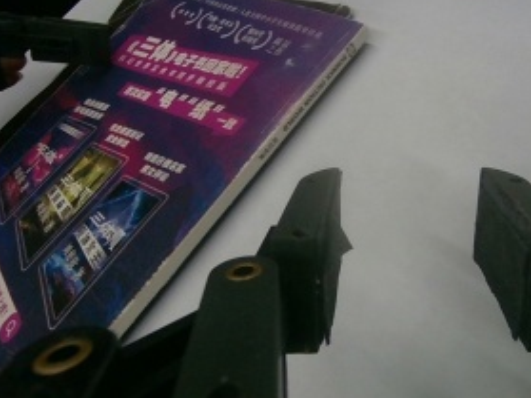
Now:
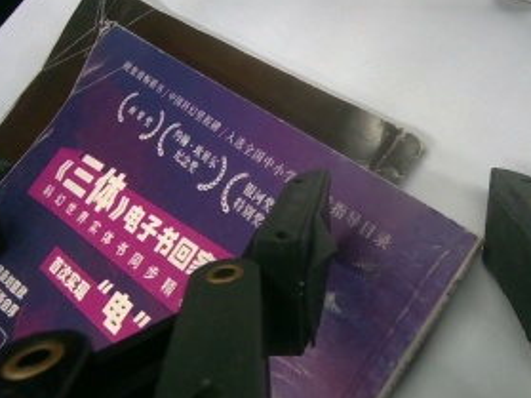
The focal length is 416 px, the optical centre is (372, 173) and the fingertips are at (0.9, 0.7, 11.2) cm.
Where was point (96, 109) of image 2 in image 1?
[156, 13]
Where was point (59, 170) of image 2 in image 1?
[130, 46]
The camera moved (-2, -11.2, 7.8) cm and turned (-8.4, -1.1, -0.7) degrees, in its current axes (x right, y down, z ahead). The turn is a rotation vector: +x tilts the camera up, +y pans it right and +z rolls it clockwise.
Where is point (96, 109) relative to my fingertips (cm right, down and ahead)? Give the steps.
In image 1: (156, 13)
Lens distortion: small
Corrected for the turn = (156, 13) rotated by (8.4, 1.1, 0.7) degrees = (154, -63)
Parallax in y = -63 - 109 = -172 px
Pixels from centre = -63 - 173 = -236 px
Depth = (focal length * move down - pixels from centre * move ahead) / parallax = (416 * (-11.2) - (-236) * 7.8) / (-172) = (-4659.2 - (-1840.8)) / (-172) = -2818.4 / (-172) = 16.4 cm
Right of the camera = (x - centre x) * depth / focal length = (96 - 372) * 16.4 / 416 = -10.9 cm
Down from the camera = (y - centre y) * depth / focal length = (109 - 173) * 16.4 / 416 = -2.5 cm
From the fingertips = (right, down, depth) - fingertips = (-10.9, -2.5, 16.4) - (0.9, 0.7, 11.2) = (-11.8, -3.2, 5.2) cm
Is that point where the fingertips would close? no
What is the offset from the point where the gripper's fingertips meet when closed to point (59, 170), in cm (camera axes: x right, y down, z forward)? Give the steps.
In image 1: (130, 46)
Lens distortion: small
Corrected for the turn = (130, 46) rotated by (8.4, 1.1, 0.7) degrees = (129, -26)
Parallax in y = -26 - 170 = -196 px
Pixels from centre = -26 - 173 = -199 px
Depth = (focal length * move down - pixels from centre * move ahead) / parallax = (416 * (-11.2) - (-199) * 7.8) / (-196) = (-4659.2 - (-1552.2)) / (-196) = -3107 / (-196) = 15.9 cm
Right of the camera = (x - centre x) * depth / focal length = (59 - 372) * 15.9 / 416 = -12.0 cm
Down from the camera = (y - centre y) * depth / focal length = (170 - 173) * 15.9 / 416 = -0.1 cm
From the fingertips = (right, down, depth) - fingertips = (-12.0, -0.1, 15.9) - (0.9, 0.7, 11.2) = (-12.9, -0.8, 4.7) cm
Is that point where the fingertips would close? no
